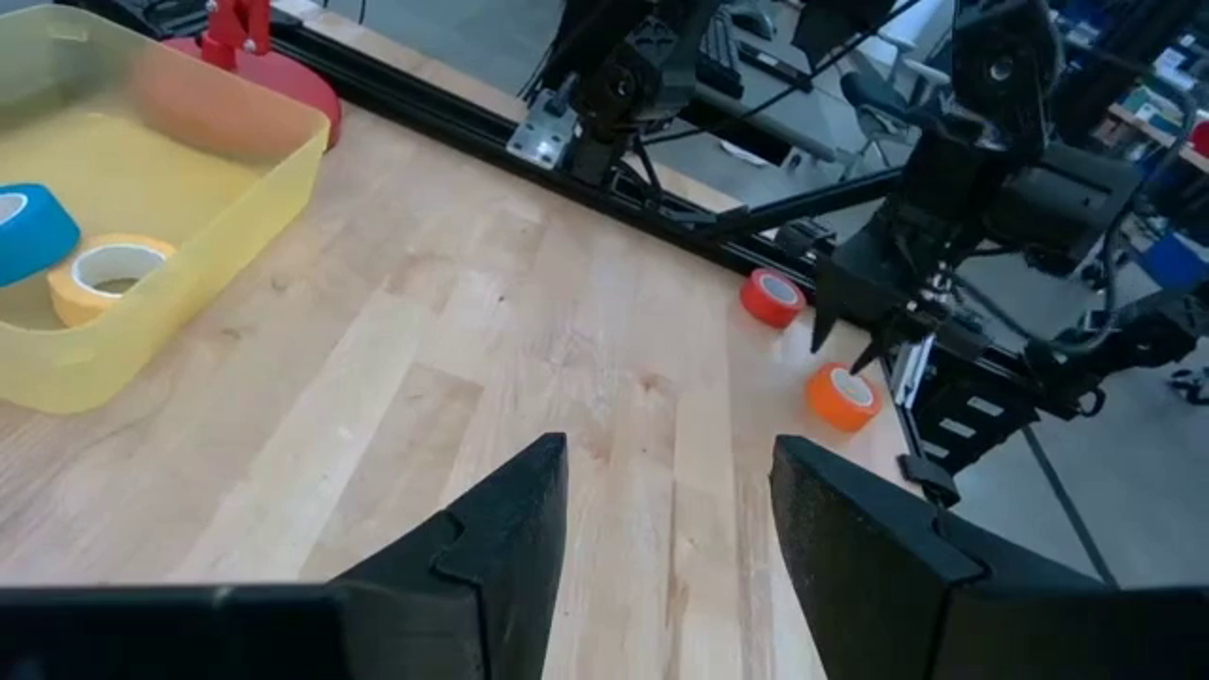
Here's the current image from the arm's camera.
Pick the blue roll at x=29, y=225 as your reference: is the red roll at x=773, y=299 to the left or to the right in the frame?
right
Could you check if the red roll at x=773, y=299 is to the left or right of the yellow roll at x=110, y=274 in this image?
right
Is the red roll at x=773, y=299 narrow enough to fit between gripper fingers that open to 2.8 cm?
no
